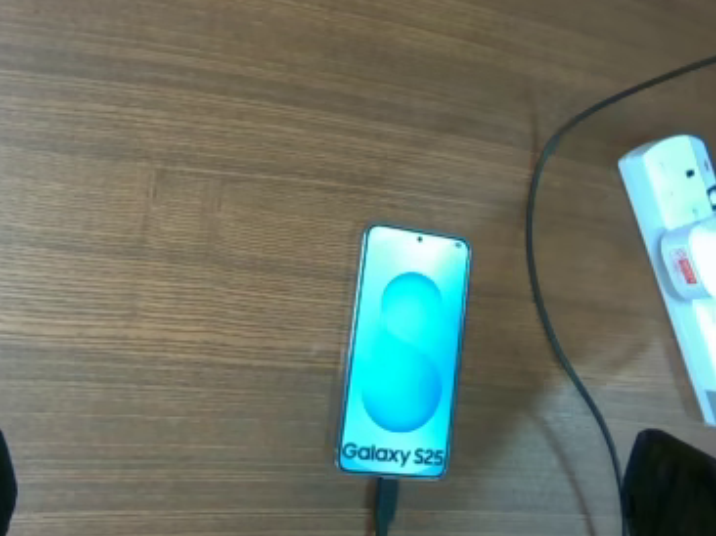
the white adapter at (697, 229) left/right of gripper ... right
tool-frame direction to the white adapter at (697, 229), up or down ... down
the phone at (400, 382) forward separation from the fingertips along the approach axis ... 23.1 cm
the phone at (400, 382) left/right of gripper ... right
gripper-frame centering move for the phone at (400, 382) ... right by 4.4 cm, down by 17.1 cm
